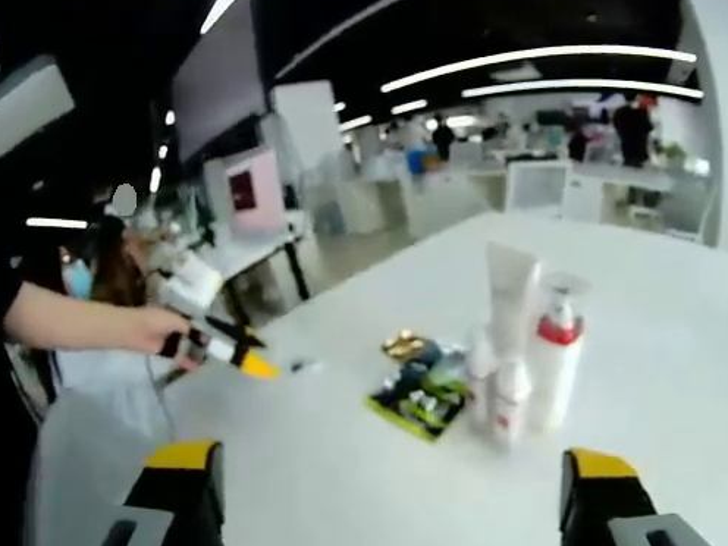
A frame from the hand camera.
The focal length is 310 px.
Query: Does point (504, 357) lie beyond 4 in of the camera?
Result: yes
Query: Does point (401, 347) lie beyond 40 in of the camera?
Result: no
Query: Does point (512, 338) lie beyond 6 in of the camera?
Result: yes
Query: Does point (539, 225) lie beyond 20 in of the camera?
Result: yes
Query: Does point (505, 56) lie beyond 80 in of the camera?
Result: yes
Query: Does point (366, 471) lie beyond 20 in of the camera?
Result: no
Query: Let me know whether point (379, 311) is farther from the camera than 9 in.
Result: yes
